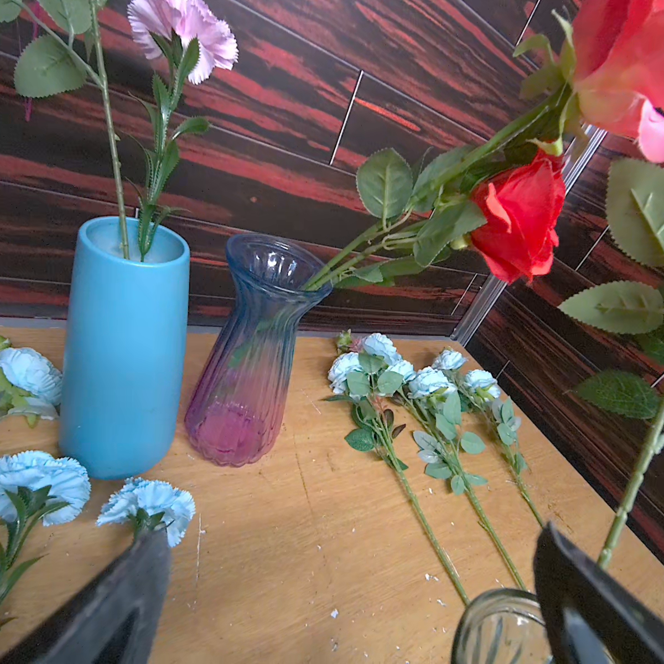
Q: Would moving the gripper leftward in the image take it from the blue vase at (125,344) toward the red rose at (519,199)?
A: No
Q: If the image were displayed upside down on a monitor, which of the blue vase or the red rose at (519,199) would a viewer see further down the screen?
A: The red rose
Q: Would a person facing the camera see the red rose at (519,199) to the right of the blue vase?
A: No
Q: Zoomed in at the top of this image and scrolling down, which of the blue vase or the red rose at (519,199) comes into view first?
A: The red rose
